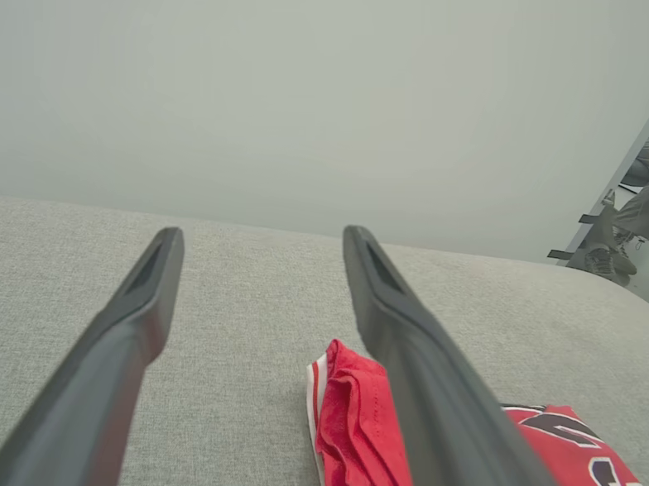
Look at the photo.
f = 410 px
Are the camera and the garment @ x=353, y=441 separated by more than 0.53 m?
Nope.
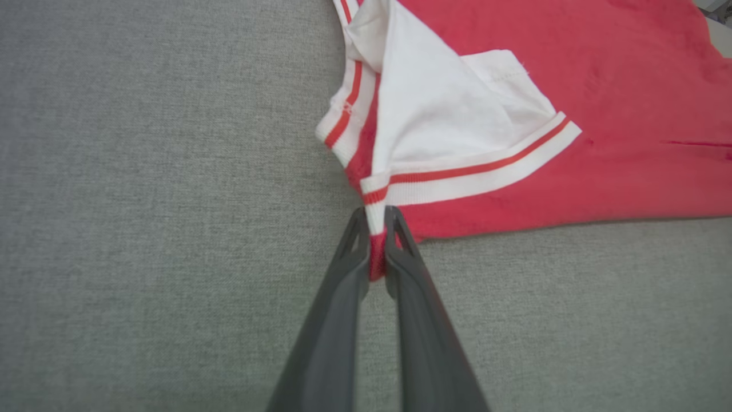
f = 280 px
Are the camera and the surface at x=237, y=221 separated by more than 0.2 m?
Nope.
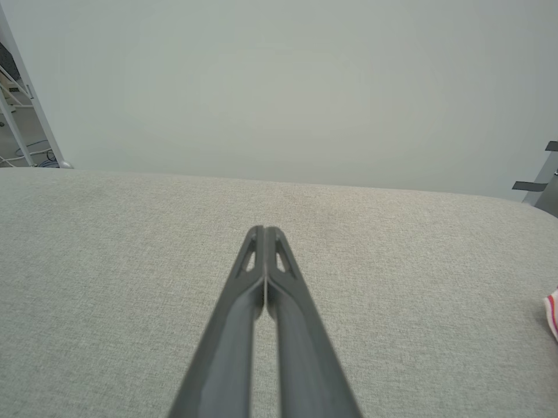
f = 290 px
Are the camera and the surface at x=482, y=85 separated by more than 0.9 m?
Nope.
